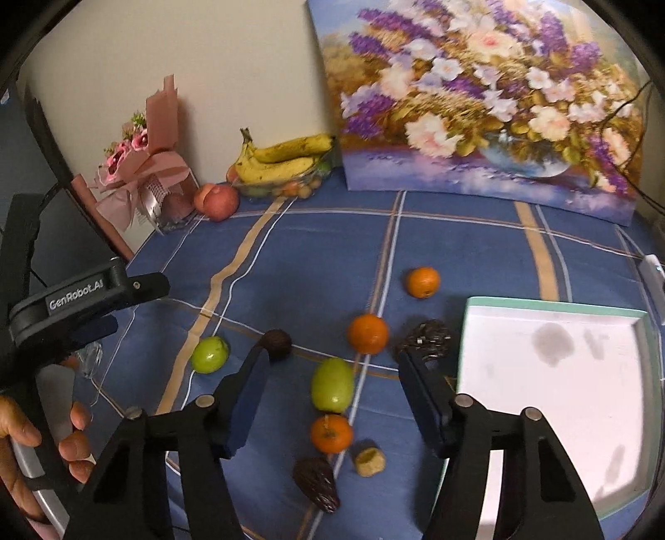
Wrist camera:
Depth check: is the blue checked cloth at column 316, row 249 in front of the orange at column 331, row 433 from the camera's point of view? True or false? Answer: false
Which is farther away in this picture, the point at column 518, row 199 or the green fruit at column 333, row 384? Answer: the point at column 518, row 199
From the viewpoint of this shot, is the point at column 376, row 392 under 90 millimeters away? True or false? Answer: false
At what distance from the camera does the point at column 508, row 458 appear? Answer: roughly 5.4 centimeters
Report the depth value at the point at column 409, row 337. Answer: roughly 22.2 centimeters
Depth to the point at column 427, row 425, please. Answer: roughly 7.2 centimeters
